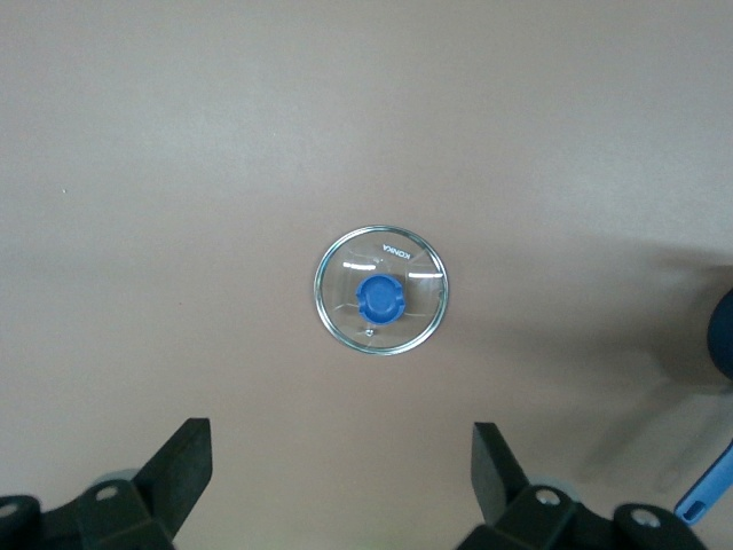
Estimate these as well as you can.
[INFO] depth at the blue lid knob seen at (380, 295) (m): 0.529
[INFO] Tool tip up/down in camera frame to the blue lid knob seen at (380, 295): up
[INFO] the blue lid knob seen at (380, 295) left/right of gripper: right
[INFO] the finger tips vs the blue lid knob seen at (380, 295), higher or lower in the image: lower
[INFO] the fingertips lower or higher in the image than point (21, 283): lower
